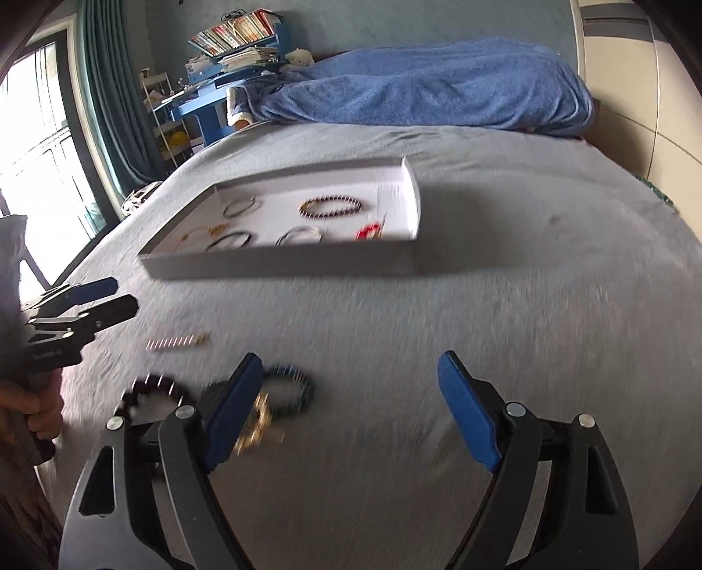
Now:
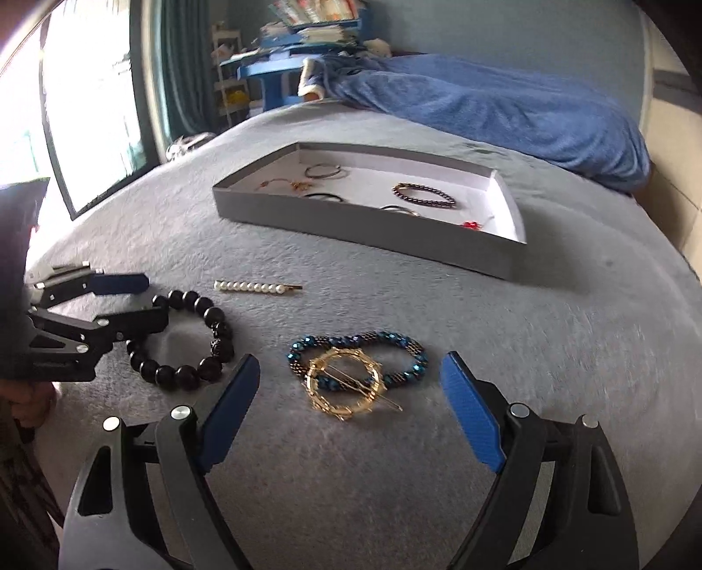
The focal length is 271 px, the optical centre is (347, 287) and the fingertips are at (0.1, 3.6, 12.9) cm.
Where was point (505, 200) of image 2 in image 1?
[413, 188]
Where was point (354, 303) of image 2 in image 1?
[253, 340]
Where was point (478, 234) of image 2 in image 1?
[367, 241]
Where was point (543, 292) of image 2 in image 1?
[460, 279]
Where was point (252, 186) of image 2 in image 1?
[174, 242]
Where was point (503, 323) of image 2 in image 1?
[405, 329]
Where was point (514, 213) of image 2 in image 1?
[416, 201]
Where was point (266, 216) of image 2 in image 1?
[185, 271]
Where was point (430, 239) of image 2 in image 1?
[323, 257]
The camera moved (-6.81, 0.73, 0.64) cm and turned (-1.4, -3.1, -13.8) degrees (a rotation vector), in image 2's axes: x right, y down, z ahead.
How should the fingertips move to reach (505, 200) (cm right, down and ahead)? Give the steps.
Same point in image 1: (413, 188)
Lens distortion: too large to triangulate
Depth by eye ~ 24.6 cm
Right of the camera ~ 17.1 cm
Down from the camera ~ -9.5 cm
Offset = (right, down, depth) - fingertips = (17.1, -9.5, 24.6) - (0.1, 3.6, 12.9) = (17.0, -13.1, 11.7) cm
Between the fingers? no
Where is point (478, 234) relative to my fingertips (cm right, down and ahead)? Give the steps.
Same point in image 1: (367, 241)
Lens distortion: too large to triangulate
Depth by eye ~ 17.8 cm
Right of the camera ~ 9.5 cm
Down from the camera ~ -3.9 cm
Offset = (right, down, depth) - fingertips = (9.5, -3.9, 17.8) - (0.1, 3.6, 12.9) = (9.4, -7.5, 4.9) cm
Between the fingers? no
